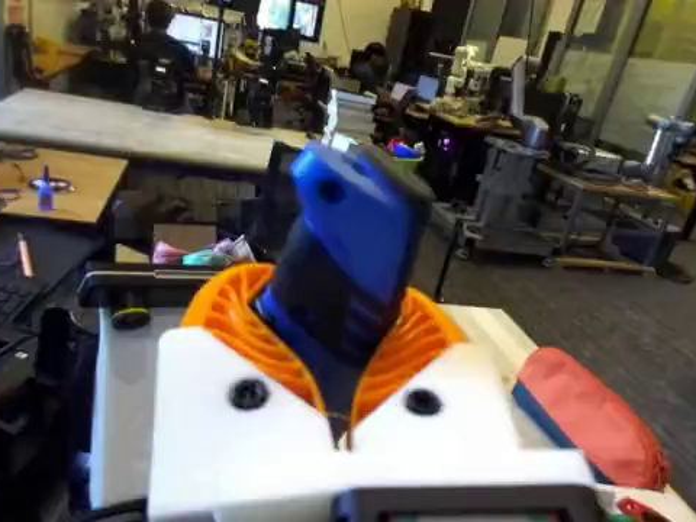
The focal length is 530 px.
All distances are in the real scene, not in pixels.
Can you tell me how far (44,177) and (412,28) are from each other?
15.924 ft

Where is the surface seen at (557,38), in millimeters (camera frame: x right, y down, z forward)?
(2168, -2313, 5525)

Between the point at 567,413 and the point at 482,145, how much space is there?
13.445ft

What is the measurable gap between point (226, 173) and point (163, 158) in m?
0.263

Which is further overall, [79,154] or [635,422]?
[79,154]

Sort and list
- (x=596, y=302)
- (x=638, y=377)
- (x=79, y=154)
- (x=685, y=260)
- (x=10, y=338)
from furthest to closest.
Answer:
(x=685, y=260)
(x=596, y=302)
(x=638, y=377)
(x=79, y=154)
(x=10, y=338)

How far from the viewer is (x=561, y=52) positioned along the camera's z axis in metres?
5.530

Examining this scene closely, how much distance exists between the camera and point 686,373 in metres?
3.062

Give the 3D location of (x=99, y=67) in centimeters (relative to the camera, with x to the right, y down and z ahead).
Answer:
(-198.7, -154.9, 416.1)

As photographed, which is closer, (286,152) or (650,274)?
(286,152)

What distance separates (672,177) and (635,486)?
5728 millimetres

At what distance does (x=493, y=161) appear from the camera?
161.51 inches

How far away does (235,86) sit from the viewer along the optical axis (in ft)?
11.089

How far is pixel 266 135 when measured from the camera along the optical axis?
2859 mm

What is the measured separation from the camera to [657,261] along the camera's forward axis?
478.7 cm

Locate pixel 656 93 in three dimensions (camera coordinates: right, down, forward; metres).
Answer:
(3.068, -1.674, 5.345)

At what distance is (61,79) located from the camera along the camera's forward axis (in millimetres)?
3843

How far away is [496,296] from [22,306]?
309.1cm

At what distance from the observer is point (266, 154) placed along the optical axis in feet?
8.047

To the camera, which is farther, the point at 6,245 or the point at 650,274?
the point at 650,274

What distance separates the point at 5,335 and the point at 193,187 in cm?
264.3

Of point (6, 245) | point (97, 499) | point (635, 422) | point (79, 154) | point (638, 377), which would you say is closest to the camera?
point (97, 499)

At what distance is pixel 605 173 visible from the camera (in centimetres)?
450.5
